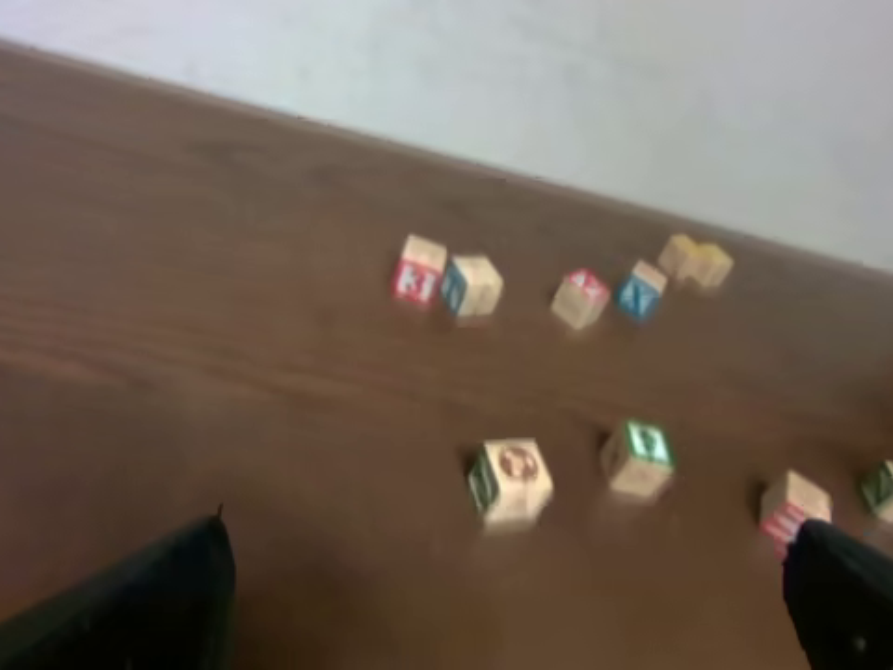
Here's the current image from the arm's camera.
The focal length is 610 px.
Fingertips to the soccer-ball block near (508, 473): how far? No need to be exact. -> Looks like 20 centimeters.
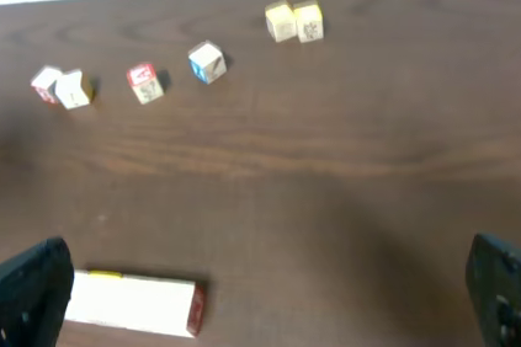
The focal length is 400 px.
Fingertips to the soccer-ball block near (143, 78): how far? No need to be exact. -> Looks like 39 centimeters.
